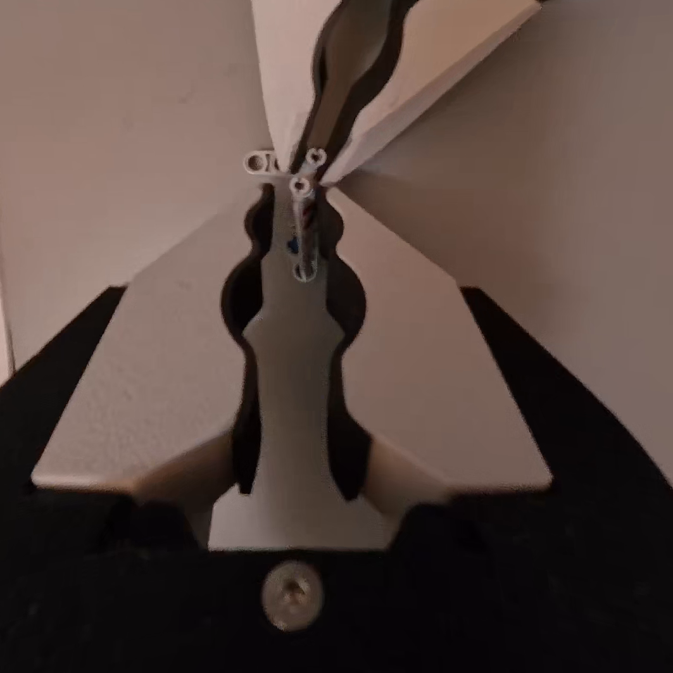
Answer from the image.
Check whether point (59, 56) lies at a greater depth than point (31, 647).
Options: Yes | No
Answer:
Yes
Say the depth of point (462, 125).
Options: 60.7 cm | 119.8 cm | 30.7 cm | 15.6 cm
Answer:
15.6 cm
Tell me how far into the scene point (440, 334) sits, measured from the camera.
Options: 4.2 cm | 8.9 cm
Answer:
8.9 cm
Is point (425, 409) nearer than 3.9 cm to the camera or not?
Options: No | Yes
Answer:
No
